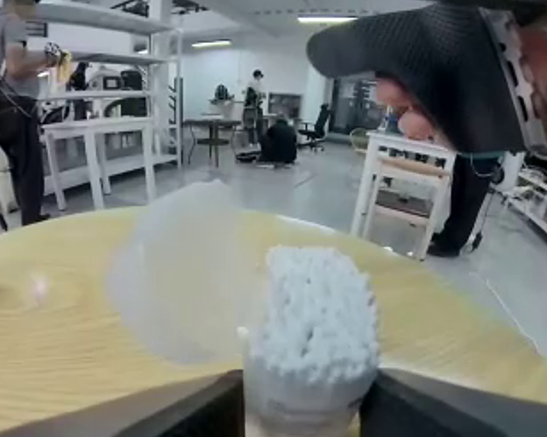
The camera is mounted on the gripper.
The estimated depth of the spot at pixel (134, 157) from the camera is 3.38 metres.
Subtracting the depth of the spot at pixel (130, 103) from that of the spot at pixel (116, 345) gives -3.16 metres.
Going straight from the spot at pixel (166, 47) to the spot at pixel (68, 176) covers 2.12 metres.
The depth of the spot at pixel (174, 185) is 2.88 metres.
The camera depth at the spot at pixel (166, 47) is 3.23 metres.
